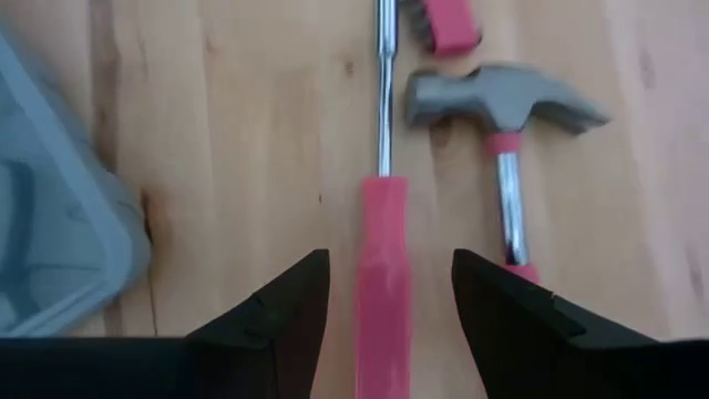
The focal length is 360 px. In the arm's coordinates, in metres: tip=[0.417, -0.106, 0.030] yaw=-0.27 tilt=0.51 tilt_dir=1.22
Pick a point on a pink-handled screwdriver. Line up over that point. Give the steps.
Pink-handled screwdriver: at (383, 276)
Going straight down, the gripper lands at: (383, 261)
Gap right in the picture: about -0.001 m
Gap up in the picture: about -0.005 m
Picture right, in the arm's axes = (cos(yaw), sin(yaw)) = (cos(-0.27), sin(-0.27)) = (0.964, -0.267)
Picture up, in the arm's axes = (-sin(yaw), cos(yaw)) = (0.267, 0.964)
Move = gap right * picture right + gap up * picture up = -0.001 * (0.964, -0.267) + (-0.005) * (0.267, 0.964) = (-0.002, -0.005) m
New position = tip + move = (0.417, -0.106) + (-0.002, -0.005) = (0.415, -0.111) m
Distance to move = sqrt((-0.002)^2 + (-0.005)^2) = 0.005 m
Lined up already (within 0.02 m)? 0.005 < 0.02, so yes
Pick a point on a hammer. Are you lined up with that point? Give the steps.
Hammer: at (504, 111)
Going straight down, the gripper lands at: (383, 261)
Gap right in the picture: about 0.045 m
Gap up in the picture: about 0.057 m
Picture right, in the arm's axes = (cos(yaw), sin(yaw)) = (cos(-0.27), sin(-0.27)) = (0.964, -0.267)
Picture up, in the arm's axes = (-sin(yaw), cos(yaw)) = (0.267, 0.964)
Move = gap right * picture right + gap up * picture up = 0.045 * (0.964, -0.267) + 0.057 * (0.267, 0.964) = (0.059, 0.043) m
New position = tip + move = (0.417, -0.106) + (0.059, 0.043) = (0.476, -0.063) m
Distance to move = sqrt(0.059^2 + 0.043^2) = 0.073 m
Lined up (within 0.02 m)? 0.073 >= 0.02, so no
